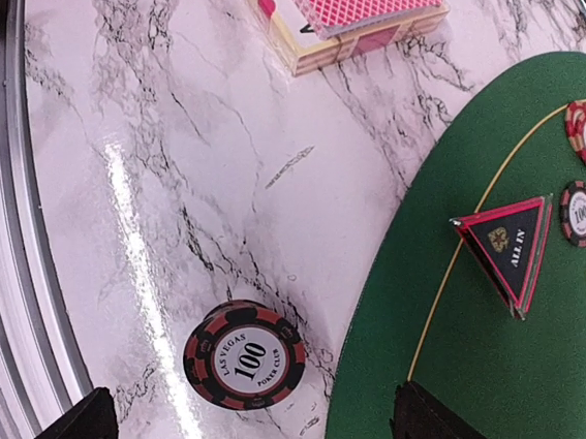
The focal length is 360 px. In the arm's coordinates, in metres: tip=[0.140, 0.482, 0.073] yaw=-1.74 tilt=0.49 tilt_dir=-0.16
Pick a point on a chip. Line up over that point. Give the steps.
Chip: pixel (244, 354)
Going straight down, the gripper lands at: (256, 381)
Gap right in the picture ≈ -0.005 m
Gap up in the picture ≈ 0.010 m
Picture right, in the arm's axes = (cos(yaw), sin(yaw)) = (cos(-1.74), sin(-1.74)) = (-0.168, -0.986)
Picture up, in the arm's axes = (-sin(yaw), cos(yaw)) = (0.986, -0.168)
Move = gap right × picture right + gap up × picture up = -0.005 × (-0.168, -0.986) + 0.010 × (0.986, -0.168) = (0.011, 0.003) m
New position = tip + move = (0.140, 0.482) + (0.011, 0.003) = (0.151, 0.485) m
Length of the move = √(0.011² + 0.003²) = 0.011 m
Already lined up (within 0.02 m)? 0.011 < 0.02, so yes
